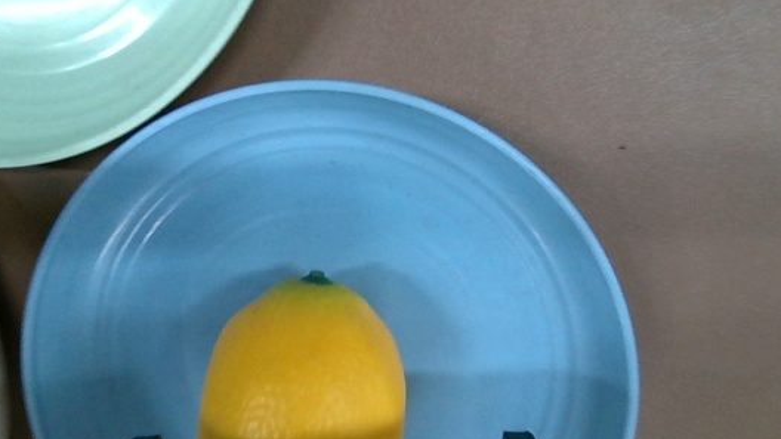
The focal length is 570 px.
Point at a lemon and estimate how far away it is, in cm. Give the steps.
Pixel: (303, 419)
Edges: (200, 413), (402, 438)
Apparent size = √((402 - 200)² + (438 - 413)²) = 204 px
Actual size ≈ 5.5 cm
Distance = focal length · actual size / apparent size = 570 · 5.5 / 204 = 15.4 cm
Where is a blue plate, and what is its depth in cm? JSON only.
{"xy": [485, 262], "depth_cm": 18.0}
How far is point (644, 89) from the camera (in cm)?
17.8
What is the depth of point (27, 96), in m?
0.181
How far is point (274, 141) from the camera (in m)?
0.173
